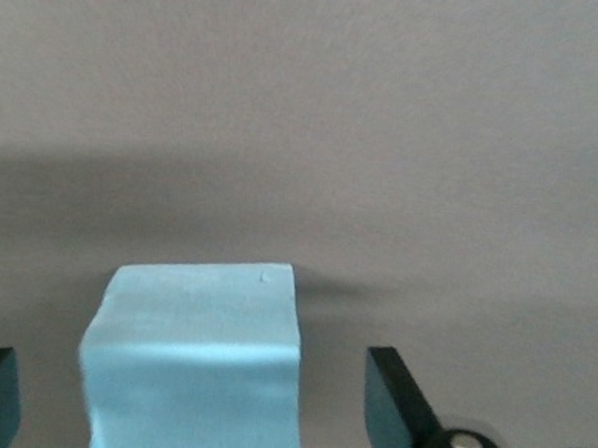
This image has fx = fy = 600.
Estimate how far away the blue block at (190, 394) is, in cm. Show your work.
Real size ≈ 5.4 cm
Edges: (85, 396), (298, 393)
Size in pixels = √((298 - 85)² + (396 - 393)²) = 213 px
Depth = focal length × real size / size in pixels = 600 × 5.4 / 213 = 15.2 cm
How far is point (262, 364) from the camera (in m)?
0.15
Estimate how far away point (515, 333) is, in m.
0.22
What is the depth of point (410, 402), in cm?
12.1
